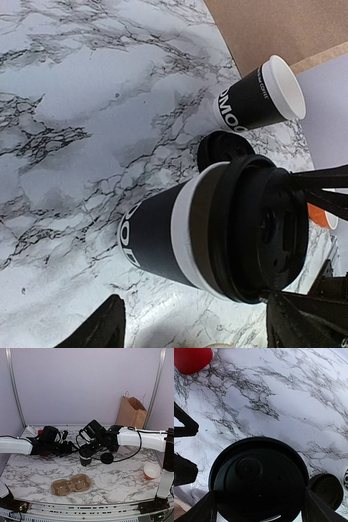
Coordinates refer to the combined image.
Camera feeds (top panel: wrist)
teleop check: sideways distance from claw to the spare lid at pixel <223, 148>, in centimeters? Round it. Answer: 4 centimeters right
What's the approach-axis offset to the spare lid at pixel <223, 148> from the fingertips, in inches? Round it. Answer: around 9 inches
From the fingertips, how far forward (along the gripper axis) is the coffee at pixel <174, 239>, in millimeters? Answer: around 40 millimeters
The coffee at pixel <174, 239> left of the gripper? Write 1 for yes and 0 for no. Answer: 1
